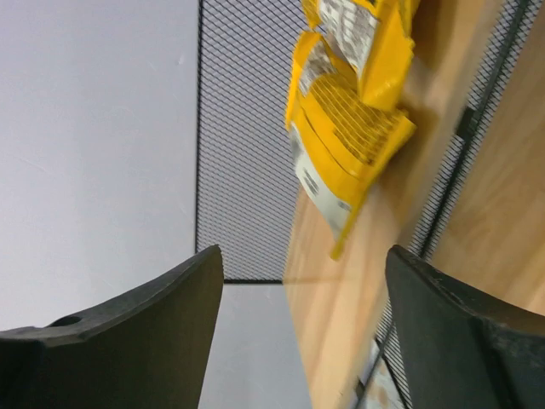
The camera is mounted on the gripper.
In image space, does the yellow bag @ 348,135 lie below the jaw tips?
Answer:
No.
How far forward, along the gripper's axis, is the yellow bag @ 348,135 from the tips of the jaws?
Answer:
3.3 cm more.
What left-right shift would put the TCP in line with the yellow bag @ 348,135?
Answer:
Roughly 1.8 cm right for the yellow bag @ 348,135.
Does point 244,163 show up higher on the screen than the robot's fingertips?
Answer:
Yes.
